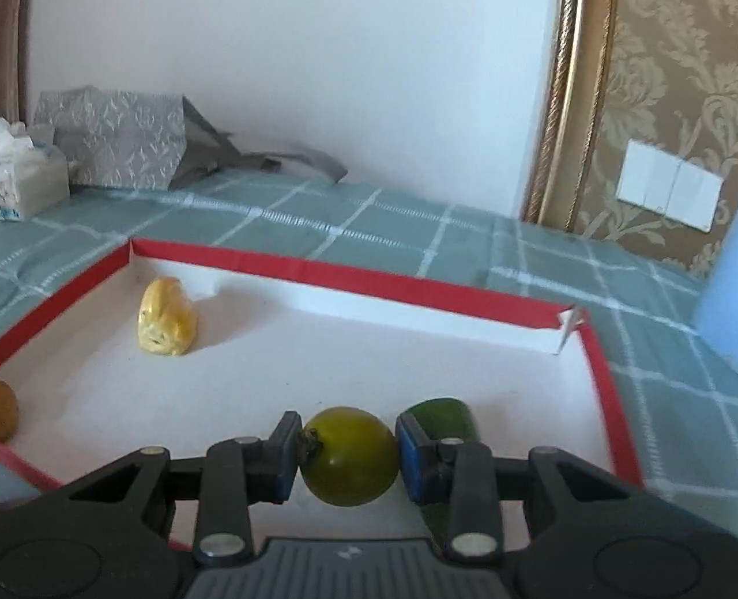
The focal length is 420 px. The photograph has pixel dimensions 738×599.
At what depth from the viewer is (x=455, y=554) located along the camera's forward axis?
0.055 meters

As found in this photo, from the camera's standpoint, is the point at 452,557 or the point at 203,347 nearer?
the point at 452,557

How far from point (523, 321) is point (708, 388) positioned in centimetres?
18.5

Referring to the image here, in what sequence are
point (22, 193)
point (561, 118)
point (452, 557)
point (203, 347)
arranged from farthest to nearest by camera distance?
point (561, 118)
point (22, 193)
point (203, 347)
point (452, 557)

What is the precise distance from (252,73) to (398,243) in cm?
51.0

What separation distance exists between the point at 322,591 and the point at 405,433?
0.070 m

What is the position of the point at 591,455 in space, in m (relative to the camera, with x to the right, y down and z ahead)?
(0.112, 0.077, 0.184)

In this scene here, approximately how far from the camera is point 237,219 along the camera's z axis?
0.415 metres

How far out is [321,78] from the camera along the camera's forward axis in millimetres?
660

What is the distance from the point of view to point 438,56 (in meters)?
0.598

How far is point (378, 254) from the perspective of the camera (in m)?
0.379

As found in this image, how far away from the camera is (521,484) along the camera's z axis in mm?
83

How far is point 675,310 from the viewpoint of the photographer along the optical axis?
36.8cm

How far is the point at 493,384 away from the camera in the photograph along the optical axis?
0.236 metres

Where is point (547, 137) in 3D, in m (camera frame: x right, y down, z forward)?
(0.243, -0.220, 0.520)

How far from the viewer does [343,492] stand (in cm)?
11.5

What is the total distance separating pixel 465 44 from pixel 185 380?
2.065 feet

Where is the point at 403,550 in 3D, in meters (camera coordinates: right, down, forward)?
(0.005, 0.036, 0.055)

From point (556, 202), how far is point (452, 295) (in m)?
0.385

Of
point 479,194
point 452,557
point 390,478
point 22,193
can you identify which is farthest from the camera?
point 479,194

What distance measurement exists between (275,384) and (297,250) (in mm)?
174

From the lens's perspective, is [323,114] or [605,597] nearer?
[605,597]
